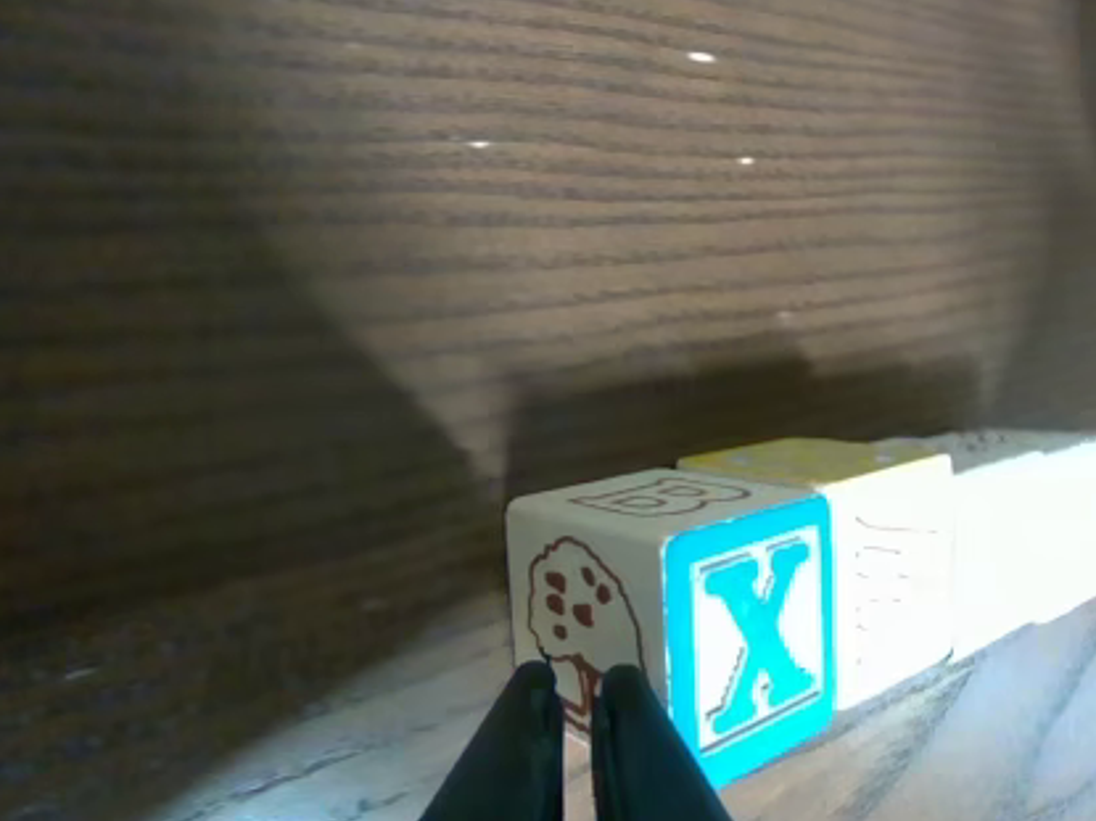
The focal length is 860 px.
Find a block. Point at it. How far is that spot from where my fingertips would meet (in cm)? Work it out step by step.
Where the fingertips would meet: at (570, 708), depth: about 9.5 cm
Block: at (669, 560), depth: about 9.1 cm
Ahead = object depth - fingertip depth = 9.1 - 9.5 = -0.4 cm
Right of the fingertips: about 1.0 cm
Down from the fingertips: about -1.7 cm
Total distance = sqrt(ahead^2 + right^2 + down^2) = sqrt((-0.4)^2 + 1.0^2 + (-1.7)^2) = 2.0 cm
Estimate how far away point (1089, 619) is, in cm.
23.3
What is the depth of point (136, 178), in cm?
8.5
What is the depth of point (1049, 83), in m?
0.206
